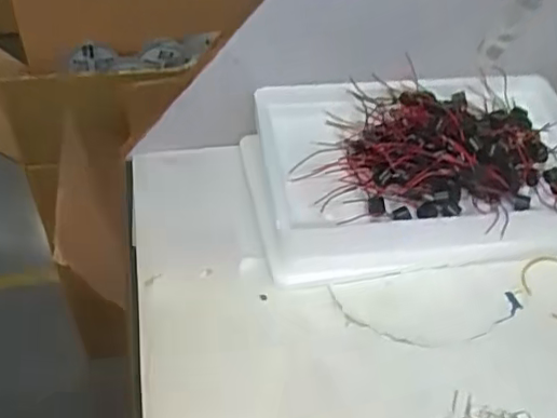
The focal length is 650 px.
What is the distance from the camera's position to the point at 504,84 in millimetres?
529

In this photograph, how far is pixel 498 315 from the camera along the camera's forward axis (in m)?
0.41

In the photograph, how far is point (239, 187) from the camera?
0.55 m

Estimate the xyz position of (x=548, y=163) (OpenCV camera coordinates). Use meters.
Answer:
(0.195, -0.033, 0.466)

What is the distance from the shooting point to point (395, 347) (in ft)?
1.30

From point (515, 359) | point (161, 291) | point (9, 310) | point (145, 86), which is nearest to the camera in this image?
point (515, 359)

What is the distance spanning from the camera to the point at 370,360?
388 mm

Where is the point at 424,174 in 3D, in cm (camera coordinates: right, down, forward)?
(9.8, -2.3, 43.6)

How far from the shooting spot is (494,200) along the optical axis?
1.442 ft

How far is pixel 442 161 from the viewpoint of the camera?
435mm

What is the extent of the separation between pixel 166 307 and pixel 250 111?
169mm

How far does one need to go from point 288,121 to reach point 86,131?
0.40 m

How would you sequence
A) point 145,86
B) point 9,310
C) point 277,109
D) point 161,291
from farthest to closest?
point 9,310 > point 145,86 > point 277,109 > point 161,291

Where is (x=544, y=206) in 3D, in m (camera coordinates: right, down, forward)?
(0.181, -0.001, 0.437)

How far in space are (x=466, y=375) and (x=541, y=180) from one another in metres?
0.16

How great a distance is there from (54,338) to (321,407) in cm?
93.0

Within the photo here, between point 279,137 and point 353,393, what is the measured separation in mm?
236

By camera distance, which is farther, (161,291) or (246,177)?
(246,177)

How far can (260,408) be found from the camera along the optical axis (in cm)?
36.2

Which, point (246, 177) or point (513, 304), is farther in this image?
point (246, 177)

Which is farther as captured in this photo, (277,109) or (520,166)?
(277,109)

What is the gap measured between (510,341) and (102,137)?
1.877 ft

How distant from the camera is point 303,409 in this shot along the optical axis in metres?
0.36
